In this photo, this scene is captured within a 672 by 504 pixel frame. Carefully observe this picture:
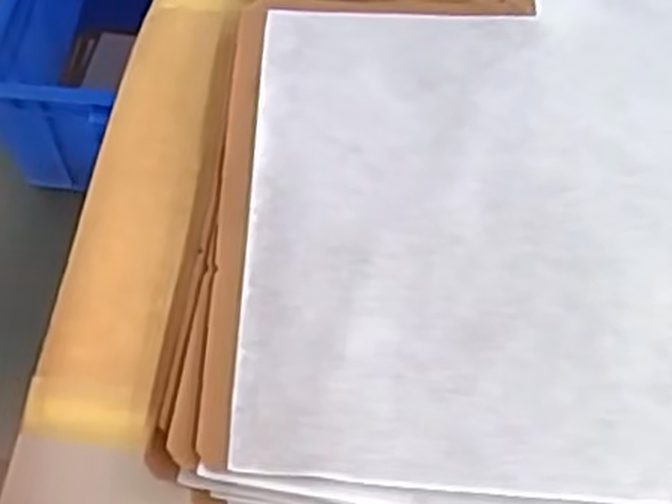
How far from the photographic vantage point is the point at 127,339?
0.958 ft

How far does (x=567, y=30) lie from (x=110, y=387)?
19.6 centimetres

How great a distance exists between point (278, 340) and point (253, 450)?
3.3cm

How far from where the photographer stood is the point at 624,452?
0.271 meters

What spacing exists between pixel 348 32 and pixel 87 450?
0.167 metres

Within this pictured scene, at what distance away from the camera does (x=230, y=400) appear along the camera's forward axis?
0.274 meters

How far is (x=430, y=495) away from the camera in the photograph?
0.263 metres

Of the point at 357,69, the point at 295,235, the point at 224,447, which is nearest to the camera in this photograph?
the point at 224,447

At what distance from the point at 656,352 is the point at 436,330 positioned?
60 millimetres

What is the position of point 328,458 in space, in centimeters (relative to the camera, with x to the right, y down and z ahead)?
(-0.2, 5.4, 26.4)

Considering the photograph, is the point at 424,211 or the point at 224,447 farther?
the point at 424,211

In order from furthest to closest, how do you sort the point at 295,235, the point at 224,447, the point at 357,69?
the point at 357,69, the point at 295,235, the point at 224,447

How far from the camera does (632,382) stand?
281mm

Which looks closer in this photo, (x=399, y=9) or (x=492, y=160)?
(x=492, y=160)

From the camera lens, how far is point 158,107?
0.332 m

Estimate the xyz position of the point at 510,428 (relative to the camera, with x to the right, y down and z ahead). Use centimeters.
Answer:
(4.6, 4.7, 27.2)

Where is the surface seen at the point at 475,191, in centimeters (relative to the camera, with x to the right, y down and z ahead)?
(4.2, -1.9, 31.1)

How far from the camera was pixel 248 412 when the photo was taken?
0.270 m

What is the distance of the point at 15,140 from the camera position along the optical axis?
1093mm

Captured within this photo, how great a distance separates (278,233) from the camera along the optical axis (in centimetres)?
29.9

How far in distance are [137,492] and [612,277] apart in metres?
0.149

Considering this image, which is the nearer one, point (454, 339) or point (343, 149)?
point (454, 339)

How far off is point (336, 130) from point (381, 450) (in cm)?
10.6
